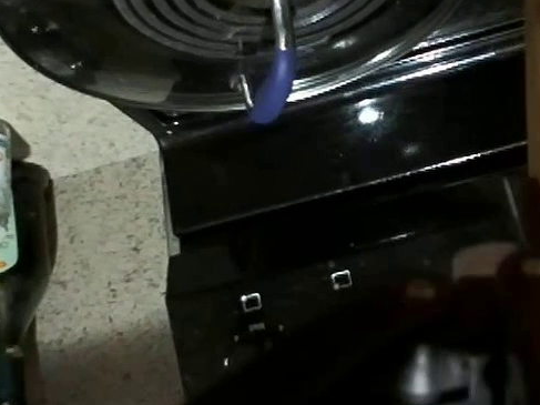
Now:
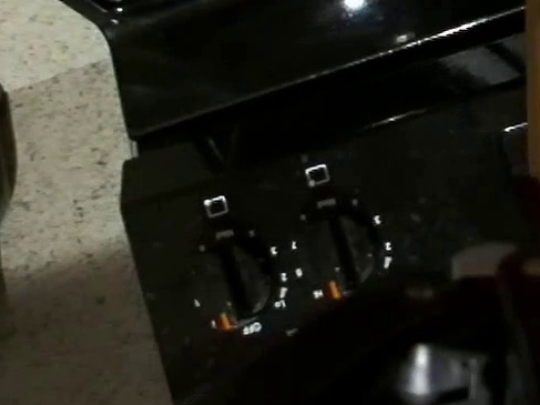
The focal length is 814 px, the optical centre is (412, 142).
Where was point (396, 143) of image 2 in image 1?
[411, 256]
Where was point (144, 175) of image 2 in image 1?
[189, 271]
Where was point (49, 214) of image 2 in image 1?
[84, 294]
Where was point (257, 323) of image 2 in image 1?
out of view
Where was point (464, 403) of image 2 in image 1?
on the gripper
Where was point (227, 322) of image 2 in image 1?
out of view
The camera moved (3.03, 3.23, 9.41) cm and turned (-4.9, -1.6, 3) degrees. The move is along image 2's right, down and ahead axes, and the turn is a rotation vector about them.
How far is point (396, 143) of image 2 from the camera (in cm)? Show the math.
In image 1: (411, 256)
Lens distortion: small
Without the rotation = (411, 256) rotated by (4.9, 1.6, -3) degrees = (438, 185)
Shift in x = 438 - 396 = 42 px
Pixels from centre = 438 - 412 = 26 px
Depth = (focal length × move right - pixels from centre × move ahead) / shift = (814 × 3.03 - 26 × 9.41) / 42 = (2466.42 - 244.66) / 42 = 2221.76 / 42 = 52.9 cm
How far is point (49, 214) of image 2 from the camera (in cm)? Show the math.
In image 1: (84, 294)
Lens distortion: small
Without the rotation = (84, 294) rotated by (4.9, 1.6, -3) degrees = (121, 238)
Shift in x = 121 - 49 = 72 px
Pixels from centre = 121 - 412 = -291 px
Depth = (focal length × move right - pixels from centre × move ahead) / shift = (814 × 3.03 - (-291) × 9.41) / 72 = (2466.42 - (-2738.31)) / 72 = 5204.73 / 72 = 72.3 cm
